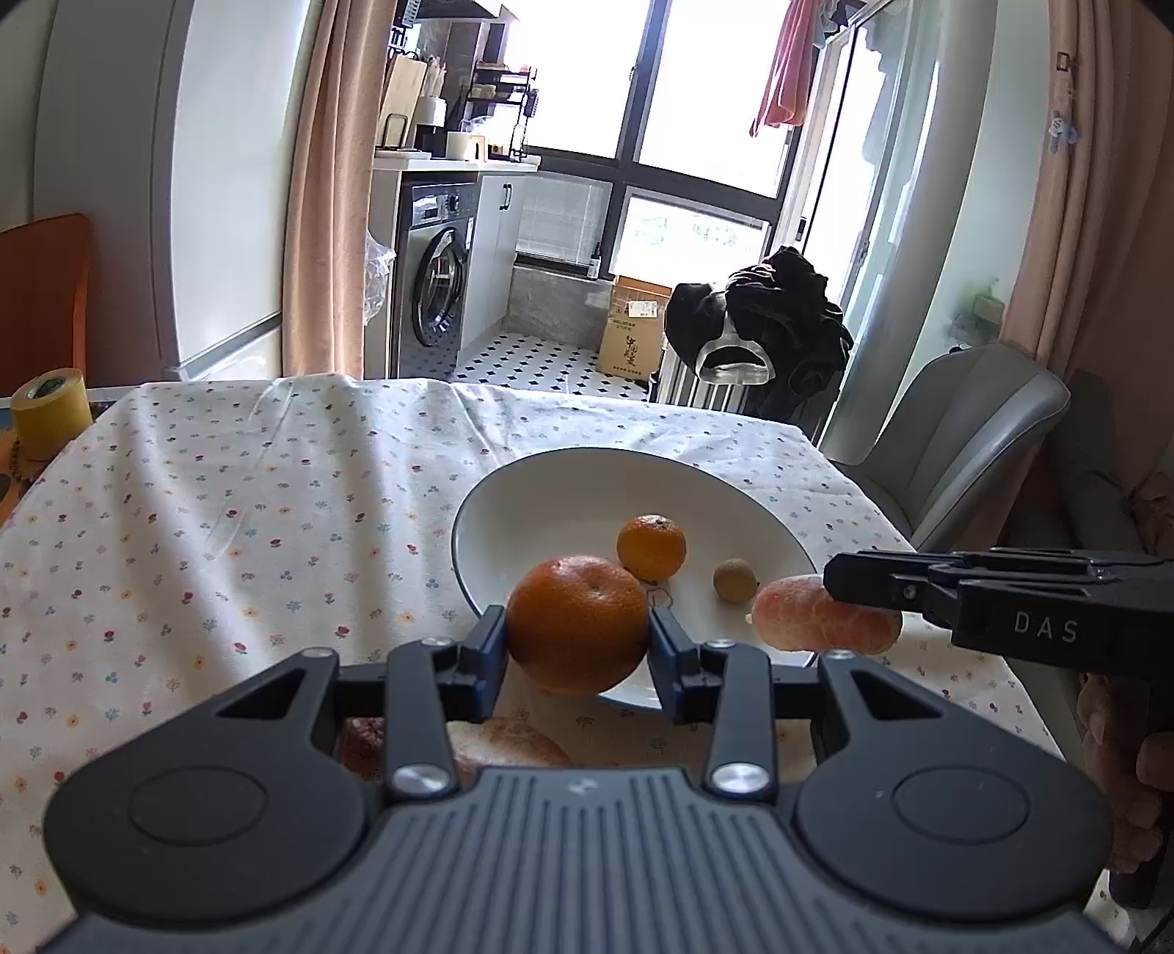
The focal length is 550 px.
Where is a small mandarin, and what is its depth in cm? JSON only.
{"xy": [651, 547], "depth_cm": 30.6}
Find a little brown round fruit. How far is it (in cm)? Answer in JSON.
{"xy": [734, 580], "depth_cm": 31.0}
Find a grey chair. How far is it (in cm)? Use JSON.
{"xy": [962, 440], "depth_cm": 94.9}
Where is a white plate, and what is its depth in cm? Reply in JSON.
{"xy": [514, 506], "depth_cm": 32.1}
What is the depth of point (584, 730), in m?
0.23
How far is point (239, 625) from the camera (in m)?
0.23
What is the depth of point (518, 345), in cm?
268.8
